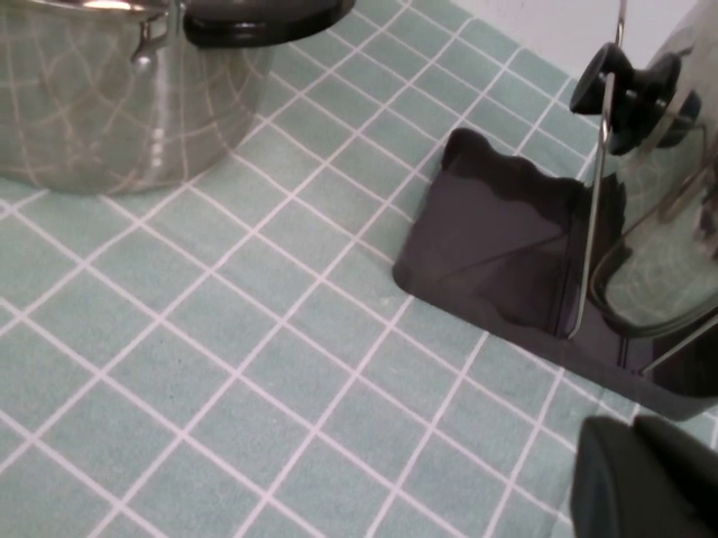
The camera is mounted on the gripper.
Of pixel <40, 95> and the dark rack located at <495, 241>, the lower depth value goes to pixel <40, 95>.
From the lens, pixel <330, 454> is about 33.2 centimeters away.
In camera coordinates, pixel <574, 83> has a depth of 58.4 centimeters.
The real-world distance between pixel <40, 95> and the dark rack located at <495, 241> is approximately 27.8 centimeters.
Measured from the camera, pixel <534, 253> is 45.3 centimeters away.
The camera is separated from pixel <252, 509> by 30.8 centimeters.
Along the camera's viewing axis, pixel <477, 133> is 47.3 centimeters out.
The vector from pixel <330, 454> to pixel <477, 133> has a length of 25.3 centimeters.
